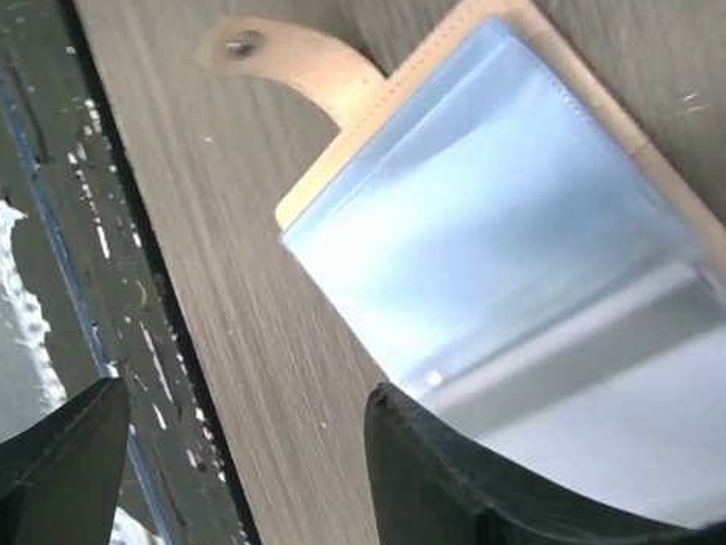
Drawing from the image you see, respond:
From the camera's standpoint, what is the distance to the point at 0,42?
0.29 m

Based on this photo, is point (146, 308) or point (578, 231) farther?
point (146, 308)

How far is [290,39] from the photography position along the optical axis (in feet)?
0.64

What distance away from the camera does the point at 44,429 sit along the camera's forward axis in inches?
4.08

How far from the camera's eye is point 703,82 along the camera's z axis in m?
0.16

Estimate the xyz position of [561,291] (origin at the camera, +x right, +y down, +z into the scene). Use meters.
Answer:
(0.051, 0.005, 0.187)

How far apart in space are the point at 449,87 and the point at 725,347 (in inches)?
3.62

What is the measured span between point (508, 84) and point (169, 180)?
141mm

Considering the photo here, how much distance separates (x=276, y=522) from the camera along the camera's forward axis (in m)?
0.28

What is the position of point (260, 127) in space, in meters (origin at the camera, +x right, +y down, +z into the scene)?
(-0.036, -0.050, 0.232)

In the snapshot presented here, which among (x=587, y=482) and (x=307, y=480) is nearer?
(x=587, y=482)

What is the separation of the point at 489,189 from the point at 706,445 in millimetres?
83

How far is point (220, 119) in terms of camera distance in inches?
9.46

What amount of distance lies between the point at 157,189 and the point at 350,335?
10.2 centimetres

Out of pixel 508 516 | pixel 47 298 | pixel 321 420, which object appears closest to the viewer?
pixel 508 516

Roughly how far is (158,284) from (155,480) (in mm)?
109

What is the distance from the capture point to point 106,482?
0.12 meters

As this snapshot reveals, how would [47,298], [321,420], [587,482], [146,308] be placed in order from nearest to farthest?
[587,482] < [321,420] < [146,308] < [47,298]

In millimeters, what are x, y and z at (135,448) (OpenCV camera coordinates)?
(-115, 89, 323)

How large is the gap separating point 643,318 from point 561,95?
5.9 centimetres

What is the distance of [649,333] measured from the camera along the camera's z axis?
0.18 meters

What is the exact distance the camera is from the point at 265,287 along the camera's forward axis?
0.25m
